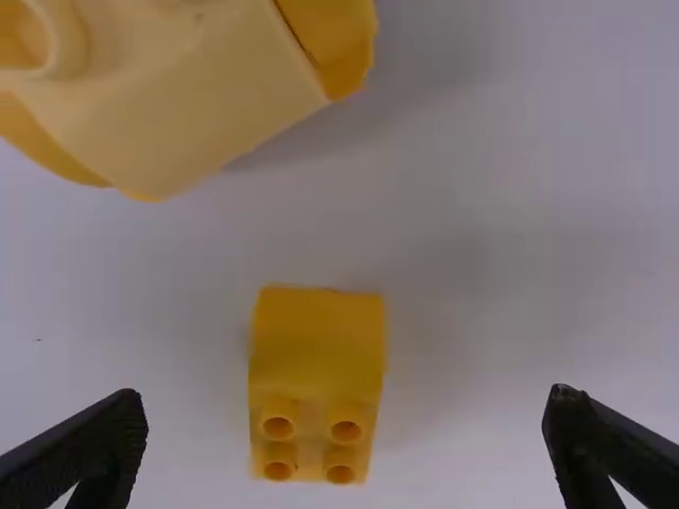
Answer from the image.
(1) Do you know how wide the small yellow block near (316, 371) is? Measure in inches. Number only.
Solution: 1.2
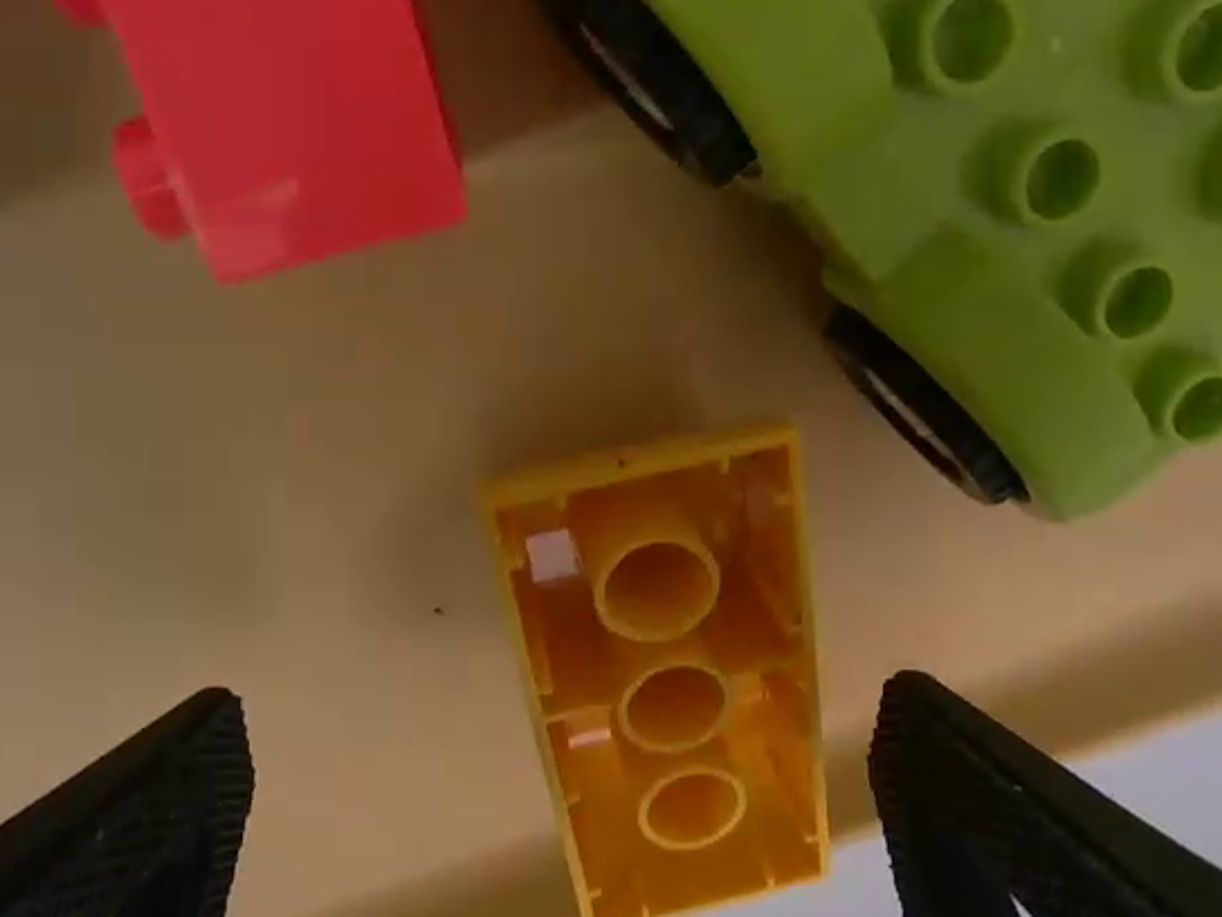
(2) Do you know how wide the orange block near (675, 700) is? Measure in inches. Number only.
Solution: 1.2
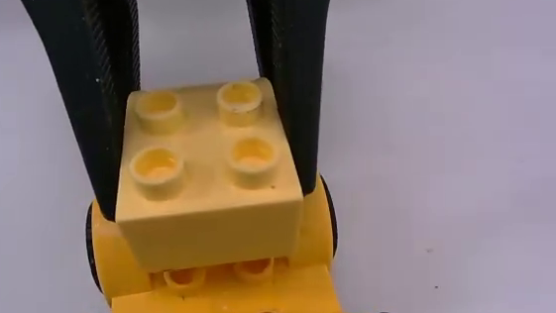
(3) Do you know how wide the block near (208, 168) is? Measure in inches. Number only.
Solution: 1.3
